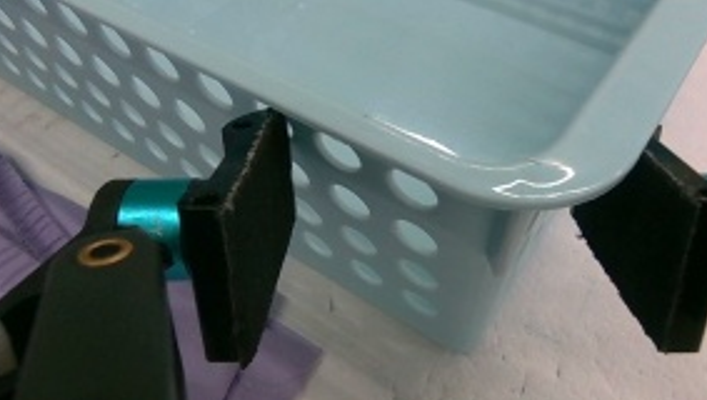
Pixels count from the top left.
How far does the camera sit from point x=276, y=213?
=> It's about 88 mm away.
What depth does the camera see point x=680, y=116 at?
=> That's 184 mm.
Estimate how far from the lens point x=303, y=273 is.
=> About 159 mm.
Estimate the camera's range to point x=201, y=373.
=> 143 mm from the camera.
Q: distance between point x=680, y=116 and point x=595, y=388?
=> Somewhere around 108 mm.
How far does point x=218, y=386 sit from point x=303, y=273?
=> Just about 37 mm.
Depth of point x=595, y=388 from the viewer?
=> 133 mm, roughly.
Depth of point x=218, y=386 from the viewer?
=> Approximately 140 mm.
